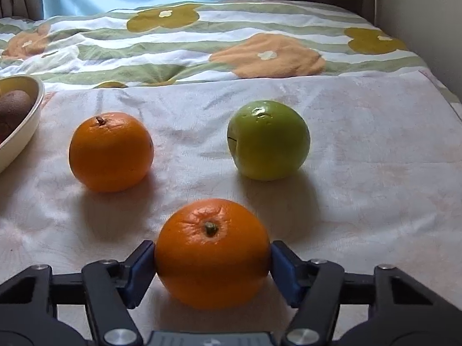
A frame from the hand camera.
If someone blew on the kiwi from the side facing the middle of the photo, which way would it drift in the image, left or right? left
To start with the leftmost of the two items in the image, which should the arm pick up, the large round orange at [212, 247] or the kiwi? the kiwi
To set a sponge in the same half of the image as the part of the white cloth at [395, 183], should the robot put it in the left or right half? right
